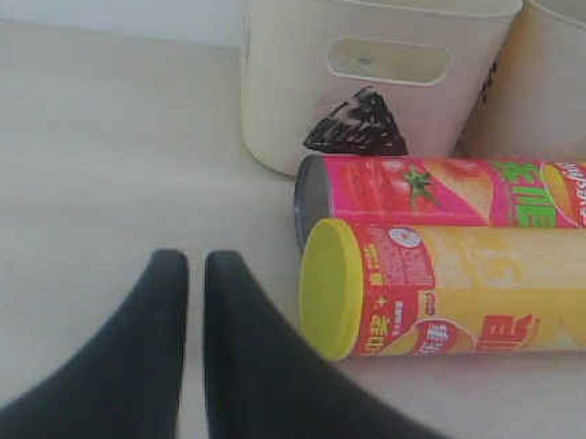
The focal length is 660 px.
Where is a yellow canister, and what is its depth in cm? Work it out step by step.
Location: (384, 288)
Edges: (469, 228), (469, 352)
Size in pixels = 352 - 228 = 124 px
Actual size ≈ 6.0 cm
Depth = focal length * actual size / size in pixels = 660 * 6.0 / 124 = 31.9 cm
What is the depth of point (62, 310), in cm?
34.9
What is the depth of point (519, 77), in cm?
46.1
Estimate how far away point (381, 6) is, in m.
0.394
